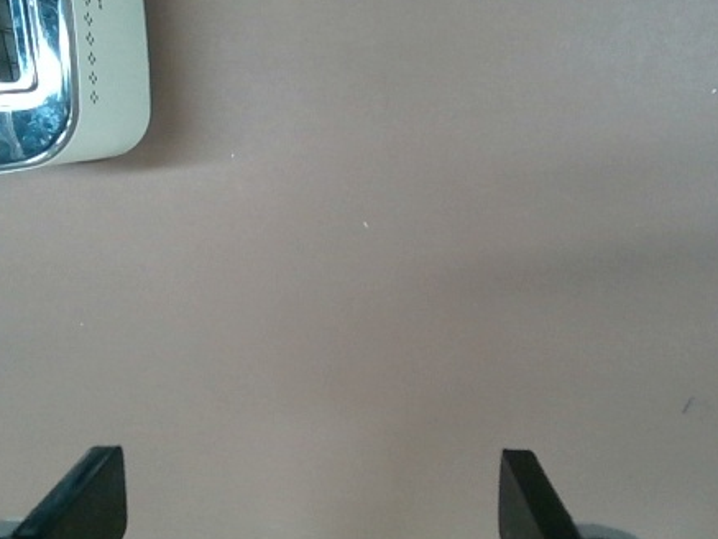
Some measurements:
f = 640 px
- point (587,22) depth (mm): 564
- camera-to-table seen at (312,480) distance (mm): 660
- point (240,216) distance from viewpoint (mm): 601
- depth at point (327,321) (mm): 623
